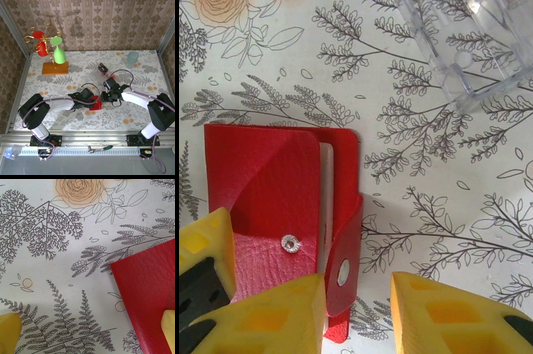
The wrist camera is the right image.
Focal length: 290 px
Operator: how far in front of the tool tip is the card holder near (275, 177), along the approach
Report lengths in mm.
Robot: About 54 mm
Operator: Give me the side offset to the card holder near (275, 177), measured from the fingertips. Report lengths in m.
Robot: 0.038 m left
